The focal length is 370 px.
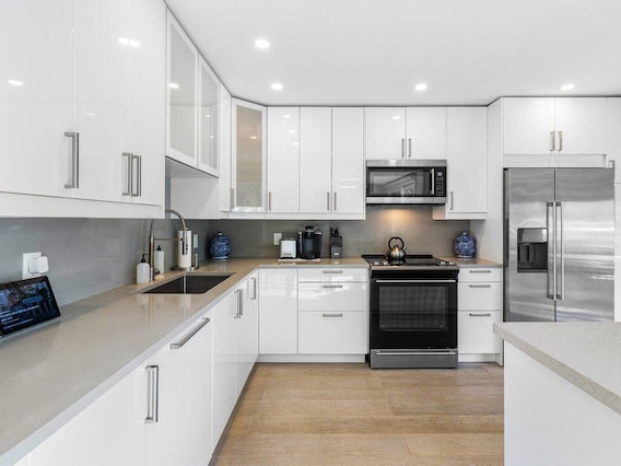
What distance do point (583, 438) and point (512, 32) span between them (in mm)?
2139

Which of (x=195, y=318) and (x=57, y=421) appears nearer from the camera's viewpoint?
(x=57, y=421)

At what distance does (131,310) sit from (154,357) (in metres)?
0.48

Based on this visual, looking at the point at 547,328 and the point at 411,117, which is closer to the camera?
the point at 547,328

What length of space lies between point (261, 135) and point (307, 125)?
43 cm

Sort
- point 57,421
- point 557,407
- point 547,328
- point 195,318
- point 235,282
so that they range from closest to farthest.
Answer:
point 57,421
point 557,407
point 547,328
point 195,318
point 235,282

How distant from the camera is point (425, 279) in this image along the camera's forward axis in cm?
308

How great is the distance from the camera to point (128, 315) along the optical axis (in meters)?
1.48

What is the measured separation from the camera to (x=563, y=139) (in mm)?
3105

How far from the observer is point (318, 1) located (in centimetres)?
186

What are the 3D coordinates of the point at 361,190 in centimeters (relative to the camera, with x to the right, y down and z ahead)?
(48, -39, 341)

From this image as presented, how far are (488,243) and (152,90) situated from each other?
3.00 meters

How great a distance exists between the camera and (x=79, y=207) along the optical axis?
3.95 ft

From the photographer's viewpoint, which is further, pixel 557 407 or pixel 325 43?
pixel 325 43

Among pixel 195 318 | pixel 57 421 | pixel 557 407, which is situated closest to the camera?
pixel 57 421

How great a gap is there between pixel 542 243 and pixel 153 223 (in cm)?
305

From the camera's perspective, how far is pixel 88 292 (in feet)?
5.88

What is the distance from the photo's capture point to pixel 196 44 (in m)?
2.30

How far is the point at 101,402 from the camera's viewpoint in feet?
2.95

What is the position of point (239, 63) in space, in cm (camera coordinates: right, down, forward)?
(-49, -118, 259)

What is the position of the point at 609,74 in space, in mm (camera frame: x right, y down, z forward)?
(2237, -1181, 2683)

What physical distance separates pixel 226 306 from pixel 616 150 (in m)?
3.44

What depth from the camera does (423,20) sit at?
6.57ft
